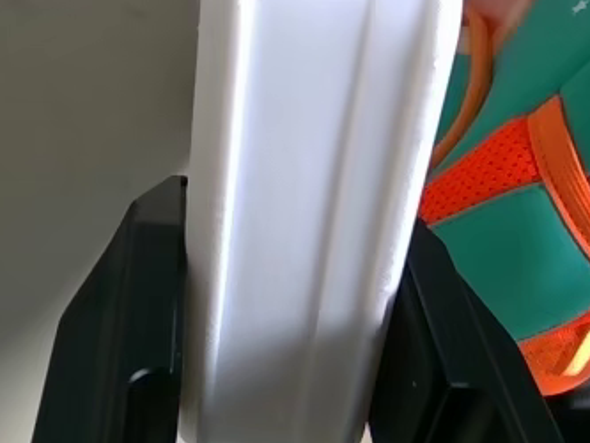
In the real scene, the case at x=321, y=151 and the spot at x=374, y=217 are separated by 0.4 inches, point to point.
In this image, the depth of the spot at x=312, y=50 is roughly 3.2 inches.
The spot at x=360, y=46 lies at roughly 3.2 inches from the camera.
The Euclidean distance from the spot at x=360, y=46 to the spot at x=291, y=201 measures 0.8 inches.
The case at x=321, y=151 is at a depth of 3.4 inches.
The z-distance from the camera to the spot at x=291, y=201 is 3.5 inches.
Taking depth into account, the spot at x=312, y=50 and the spot at x=289, y=201 are 0.7 inches apart.
The spot at x=284, y=162 is at a depth of 3.4 inches.
